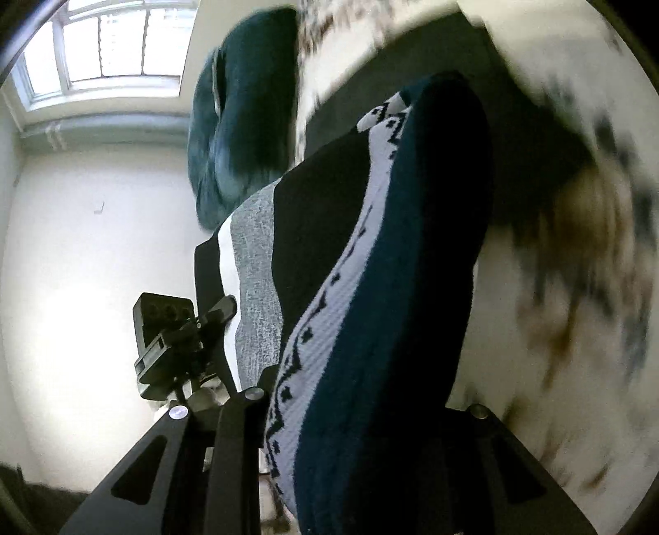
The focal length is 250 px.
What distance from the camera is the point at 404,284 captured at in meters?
0.05

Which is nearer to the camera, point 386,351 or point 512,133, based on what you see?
point 386,351

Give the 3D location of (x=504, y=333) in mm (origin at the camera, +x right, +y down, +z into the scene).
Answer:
(109, 34, 127)

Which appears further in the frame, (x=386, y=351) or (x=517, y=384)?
(x=517, y=384)

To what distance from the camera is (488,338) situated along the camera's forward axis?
0.14 m

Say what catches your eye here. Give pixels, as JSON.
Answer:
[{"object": "window", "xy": [103, 49]}]

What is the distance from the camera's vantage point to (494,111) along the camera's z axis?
111mm

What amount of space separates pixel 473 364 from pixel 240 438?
14.8cm

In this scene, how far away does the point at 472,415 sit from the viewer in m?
0.07

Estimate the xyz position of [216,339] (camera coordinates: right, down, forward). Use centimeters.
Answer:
(-10.0, 5.4, 20.8)

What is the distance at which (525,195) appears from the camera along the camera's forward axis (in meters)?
0.11

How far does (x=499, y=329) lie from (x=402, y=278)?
0.12 metres

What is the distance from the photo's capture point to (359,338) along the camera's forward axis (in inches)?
2.23

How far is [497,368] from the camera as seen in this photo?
0.13 m

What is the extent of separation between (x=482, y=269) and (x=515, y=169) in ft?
0.22

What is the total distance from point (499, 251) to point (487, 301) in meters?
0.03

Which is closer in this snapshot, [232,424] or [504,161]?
[232,424]

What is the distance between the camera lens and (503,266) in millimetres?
126
